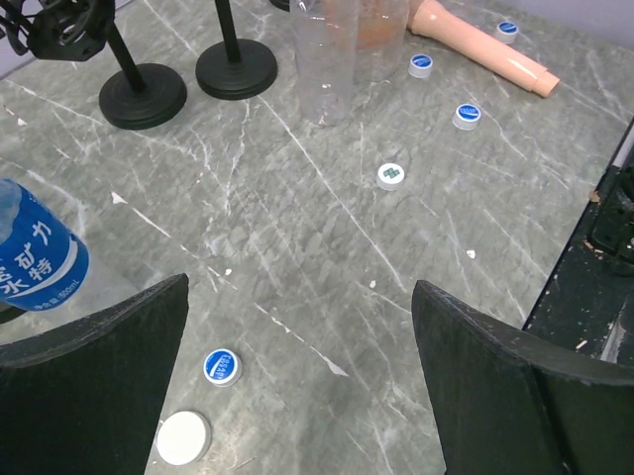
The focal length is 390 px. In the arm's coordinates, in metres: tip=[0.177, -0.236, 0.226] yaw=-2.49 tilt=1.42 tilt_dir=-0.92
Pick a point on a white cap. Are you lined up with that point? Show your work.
White cap: at (183, 437)
Going straight down, the gripper lands at: (311, 387)
Offset right in the picture ≈ -0.101 m
Offset up in the picture ≈ -0.041 m
Picture right, in the arm's axes = (cos(yaw), sin(yaw)) = (cos(-2.49), sin(-2.49)) = (-0.795, -0.606)
Picture up, in the arm's axes = (-sin(yaw), cos(yaw)) = (0.606, -0.795)
Move = offset right · picture right + offset up · picture up = -0.101 · (-0.795, -0.606) + (-0.041) · (0.606, -0.795) = (0.055, 0.094) m
Goal = tip + move = (0.177, -0.236) + (0.055, 0.094) = (0.232, -0.142) m
Distance to move = √(0.055² + 0.094²) = 0.109 m
Lined up (within 0.02 m)? 0.109 ≥ 0.02, so no
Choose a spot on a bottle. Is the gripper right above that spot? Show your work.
Bottle: at (324, 24)
Going straight down, the gripper lands at: (311, 387)
Offset right in the picture ≈ 0.009 m
Offset up in the picture ≈ 0.307 m
Picture right, in the arm's axes = (cos(yaw), sin(yaw)) = (cos(-2.49), sin(-2.49)) = (-0.795, -0.606)
Picture up, in the arm's axes = (-sin(yaw), cos(yaw)) = (0.606, -0.795)
Move = offset right · picture right + offset up · picture up = 0.009 · (-0.795, -0.606) + 0.307 · (0.606, -0.795) = (0.179, -0.250) m
Goal = tip + move = (0.177, -0.236) + (0.179, -0.250) = (0.356, -0.486) m
Distance to move = √(0.179² + (-0.250)²) = 0.307 m
Lined up (within 0.02 m)? 0.307 ≥ 0.02, so no
